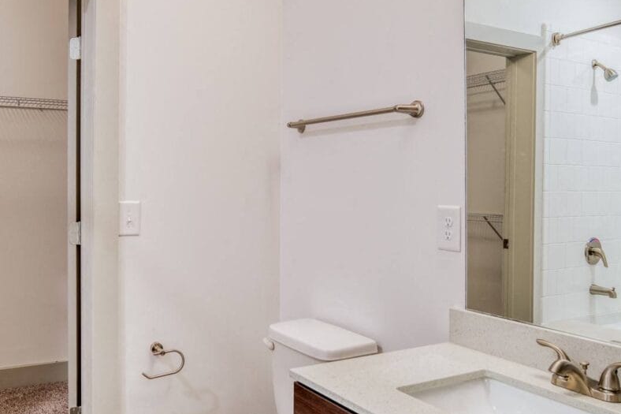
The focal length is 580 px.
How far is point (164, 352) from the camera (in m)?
2.12
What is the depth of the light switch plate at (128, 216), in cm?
209.2
